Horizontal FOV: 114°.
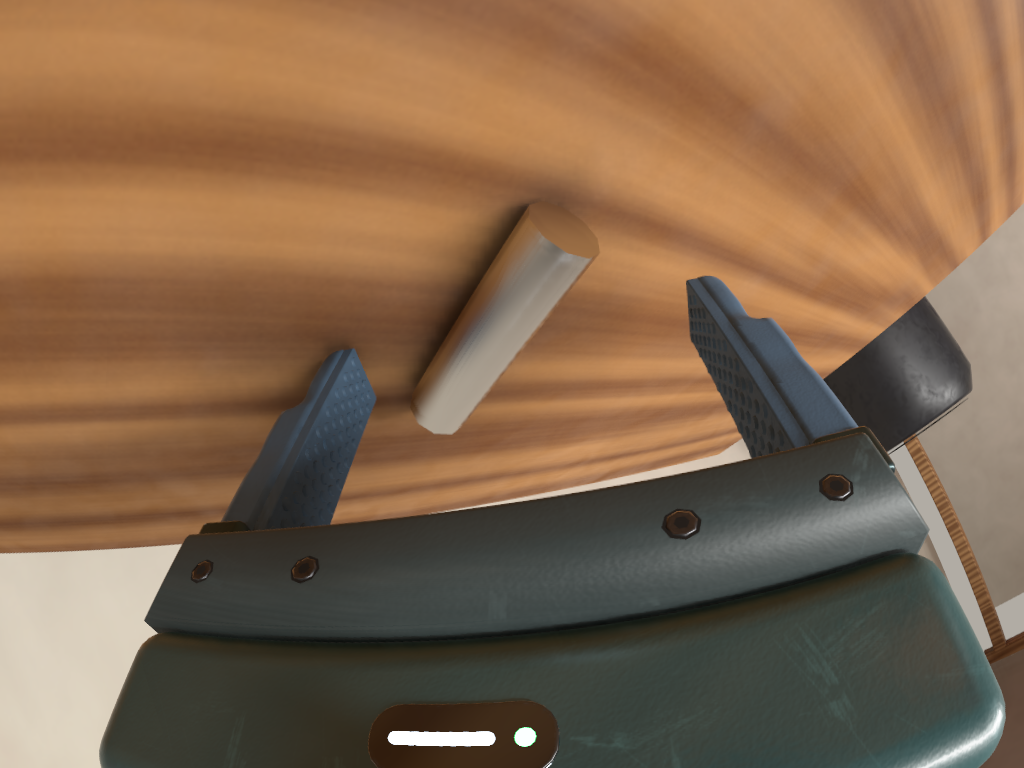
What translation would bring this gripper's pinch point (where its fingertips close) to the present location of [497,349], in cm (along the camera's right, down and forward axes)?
(-0.7, 0.3, -0.4)

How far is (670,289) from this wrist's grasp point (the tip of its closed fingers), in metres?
0.080

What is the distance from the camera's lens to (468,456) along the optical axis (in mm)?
273

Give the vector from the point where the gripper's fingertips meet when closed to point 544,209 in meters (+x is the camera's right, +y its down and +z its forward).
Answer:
(0.006, -0.033, -0.023)

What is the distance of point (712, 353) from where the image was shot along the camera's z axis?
12.4cm

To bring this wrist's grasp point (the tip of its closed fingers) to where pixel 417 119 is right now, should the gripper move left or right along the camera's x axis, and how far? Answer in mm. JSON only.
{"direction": "left", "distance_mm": 23}

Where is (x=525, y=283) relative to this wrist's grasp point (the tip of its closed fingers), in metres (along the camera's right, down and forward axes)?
(0.001, -0.013, -0.021)

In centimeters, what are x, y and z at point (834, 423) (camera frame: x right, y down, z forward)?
(5.7, 0.7, 7.9)

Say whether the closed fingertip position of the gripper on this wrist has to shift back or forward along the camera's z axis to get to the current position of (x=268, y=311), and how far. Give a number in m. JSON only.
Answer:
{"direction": "back", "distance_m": 0.024}

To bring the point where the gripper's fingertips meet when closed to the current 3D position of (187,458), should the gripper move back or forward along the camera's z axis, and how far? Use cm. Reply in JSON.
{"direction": "forward", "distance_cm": 2.0}

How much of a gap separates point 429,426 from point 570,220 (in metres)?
0.088

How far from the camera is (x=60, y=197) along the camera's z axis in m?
0.072

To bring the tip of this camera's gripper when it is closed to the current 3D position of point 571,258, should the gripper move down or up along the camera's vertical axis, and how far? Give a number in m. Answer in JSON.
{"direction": "up", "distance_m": 0.018}

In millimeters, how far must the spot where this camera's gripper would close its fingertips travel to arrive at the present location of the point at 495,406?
83

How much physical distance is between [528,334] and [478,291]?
19 mm

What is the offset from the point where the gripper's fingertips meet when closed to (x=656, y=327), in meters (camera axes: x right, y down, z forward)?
(0.061, -0.012, 0.070)

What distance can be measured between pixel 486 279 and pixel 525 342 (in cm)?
2.3

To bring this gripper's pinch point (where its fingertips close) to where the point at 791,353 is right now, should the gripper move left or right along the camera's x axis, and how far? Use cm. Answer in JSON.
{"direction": "right", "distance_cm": 5.7}

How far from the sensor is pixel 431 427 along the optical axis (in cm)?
18.0

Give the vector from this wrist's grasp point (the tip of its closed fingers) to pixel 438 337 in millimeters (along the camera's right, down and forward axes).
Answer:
(-27, -3, 17)
